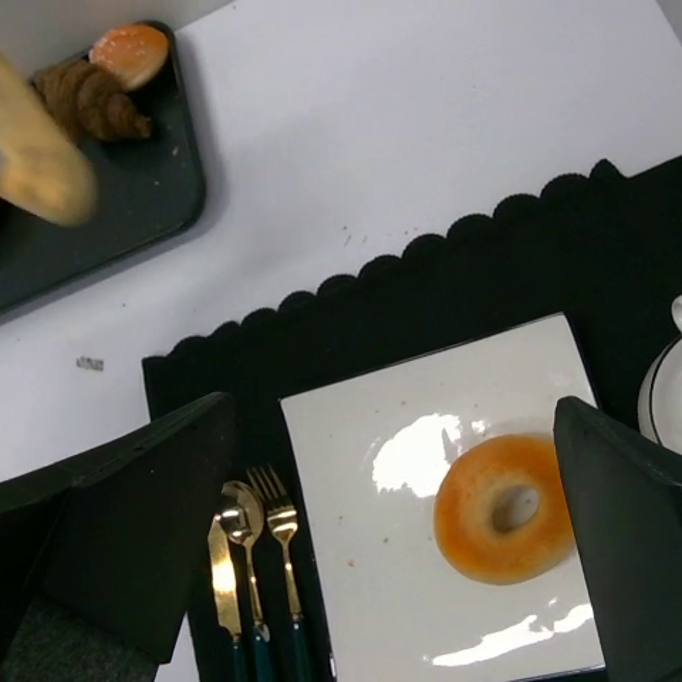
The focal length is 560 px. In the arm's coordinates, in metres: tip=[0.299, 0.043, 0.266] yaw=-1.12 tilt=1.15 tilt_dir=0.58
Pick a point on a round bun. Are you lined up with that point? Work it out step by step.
Round bun: pixel (488, 553)
Spot straight below the gripper: (501, 451)
Error right in the image ≈ -0.010 m
Error up in the image ≈ -0.059 m
Image right, in the arm's axes = (cos(yaw), sin(yaw)) = (cos(-1.12), sin(-1.12)) = (0.436, -0.900)
Image up, in the arm's axes = (-sin(yaw), cos(yaw)) = (0.900, 0.436)
Move = error right × image right + error up × image up = -0.010 × (0.436, -0.900) + (-0.059) × (0.900, 0.436) = (-0.057, -0.017) m
Target = tip + move = (0.299, 0.043) + (-0.057, -0.017) = (0.242, 0.026) m
Distance to move = √((-0.057)² + (-0.017)²) = 0.059 m
Lined up (within 0.02 m)? 0.059 ≥ 0.02, so no
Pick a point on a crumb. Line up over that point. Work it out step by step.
Crumb: pixel (85, 363)
Spot straight below the gripper: (501, 451)
Error right in the image ≈ -0.369 m
Error up in the image ≈ 0.084 m
Image right, in the arm's axes = (cos(yaw), sin(yaw)) = (cos(-1.12), sin(-1.12)) = (0.436, -0.900)
Image up, in the arm's axes = (-sin(yaw), cos(yaw)) = (0.900, 0.436)
Move = error right × image right + error up × image up = -0.369 × (0.436, -0.900) + 0.084 × (0.900, 0.436) = (-0.085, 0.369) m
Target = tip + move = (0.299, 0.043) + (-0.085, 0.369) = (0.214, 0.412) m
Distance to move = √((-0.085)² + 0.369²) = 0.379 m
Lined up before the move (within 0.02 m)? 0.379 ≥ 0.02, so no
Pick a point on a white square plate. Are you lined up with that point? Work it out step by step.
White square plate: pixel (377, 436)
Spot straight below the gripper: (501, 451)
Error right in the image ≈ -0.090 m
Error up in the image ≈ 0.014 m
Image right, in the arm's axes = (cos(yaw), sin(yaw)) = (cos(-1.12), sin(-1.12)) = (0.436, -0.900)
Image up, in the arm's axes = (-sin(yaw), cos(yaw)) = (0.900, 0.436)
Move = error right × image right + error up × image up = -0.090 × (0.436, -0.900) + 0.014 × (0.900, 0.436) = (-0.027, 0.087) m
Target = tip + move = (0.299, 0.043) + (-0.027, 0.087) = (0.272, 0.130) m
Distance to move = √((-0.027)² + 0.087²) = 0.091 m
Lined up (within 0.02 m)? 0.091 ≥ 0.02, so no
